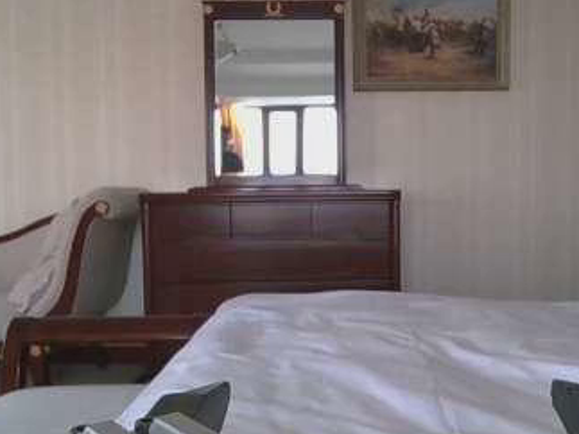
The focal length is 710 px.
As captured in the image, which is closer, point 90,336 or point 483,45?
point 90,336

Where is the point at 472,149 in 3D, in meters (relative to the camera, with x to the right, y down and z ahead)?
(0.952, -0.350, 3.617)

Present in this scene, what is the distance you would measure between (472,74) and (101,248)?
2.011 meters

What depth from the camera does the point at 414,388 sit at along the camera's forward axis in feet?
2.939

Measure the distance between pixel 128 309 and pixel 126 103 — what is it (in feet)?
3.417

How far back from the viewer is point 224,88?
3616mm

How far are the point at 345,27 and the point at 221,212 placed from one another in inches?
46.30

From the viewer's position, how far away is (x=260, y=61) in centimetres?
360.3

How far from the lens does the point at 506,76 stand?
3.587 metres

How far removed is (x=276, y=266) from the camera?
319.6 centimetres

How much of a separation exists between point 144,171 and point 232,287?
878mm

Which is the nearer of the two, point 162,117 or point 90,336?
point 90,336

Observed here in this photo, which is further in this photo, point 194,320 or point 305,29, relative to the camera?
point 305,29

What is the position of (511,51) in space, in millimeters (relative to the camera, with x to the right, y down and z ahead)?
(1152, -861, 3590)

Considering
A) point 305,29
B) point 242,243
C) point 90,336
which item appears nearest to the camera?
point 90,336

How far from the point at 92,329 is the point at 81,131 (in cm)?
220.9

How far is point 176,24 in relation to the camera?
3.660m

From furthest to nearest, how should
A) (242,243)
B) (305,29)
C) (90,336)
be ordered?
(305,29) > (242,243) > (90,336)

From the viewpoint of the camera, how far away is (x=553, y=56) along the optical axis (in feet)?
11.746

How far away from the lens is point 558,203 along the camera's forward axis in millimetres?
3605

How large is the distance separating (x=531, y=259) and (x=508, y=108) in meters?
0.799

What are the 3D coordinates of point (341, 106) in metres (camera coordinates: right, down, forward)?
(0.268, -0.559, 3.593)

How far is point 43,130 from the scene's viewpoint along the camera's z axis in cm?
370.8
